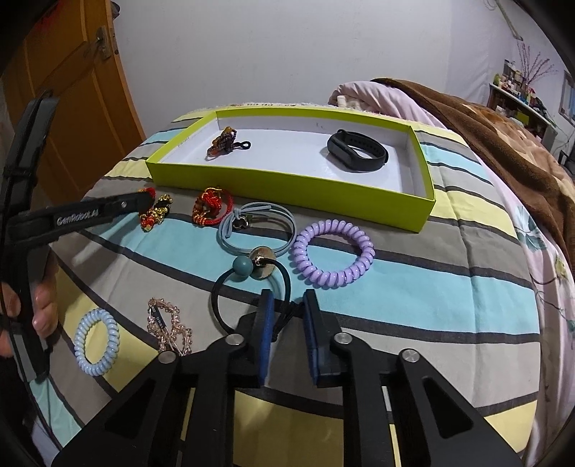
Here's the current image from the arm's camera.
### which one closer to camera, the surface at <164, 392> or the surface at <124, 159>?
the surface at <164, 392>

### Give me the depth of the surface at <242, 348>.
73 millimeters

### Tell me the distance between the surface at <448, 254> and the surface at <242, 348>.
154 millimeters

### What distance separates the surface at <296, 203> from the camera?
171 millimeters

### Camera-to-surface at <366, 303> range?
121 millimeters

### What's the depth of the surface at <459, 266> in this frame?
126 millimeters

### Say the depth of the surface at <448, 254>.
134 millimeters

